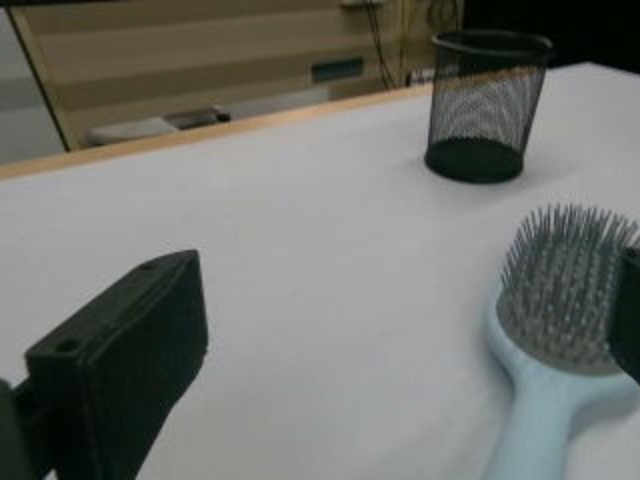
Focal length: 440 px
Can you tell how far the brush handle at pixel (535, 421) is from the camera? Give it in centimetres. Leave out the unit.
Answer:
15.0
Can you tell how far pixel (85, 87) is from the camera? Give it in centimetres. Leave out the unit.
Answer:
126.3
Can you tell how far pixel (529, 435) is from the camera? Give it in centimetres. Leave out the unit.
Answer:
14.6
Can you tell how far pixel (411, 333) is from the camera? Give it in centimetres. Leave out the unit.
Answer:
21.0
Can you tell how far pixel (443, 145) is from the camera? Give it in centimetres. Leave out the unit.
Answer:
33.4
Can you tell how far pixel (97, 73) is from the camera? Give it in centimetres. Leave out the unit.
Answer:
125.8
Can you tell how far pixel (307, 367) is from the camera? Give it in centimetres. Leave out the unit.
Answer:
19.8
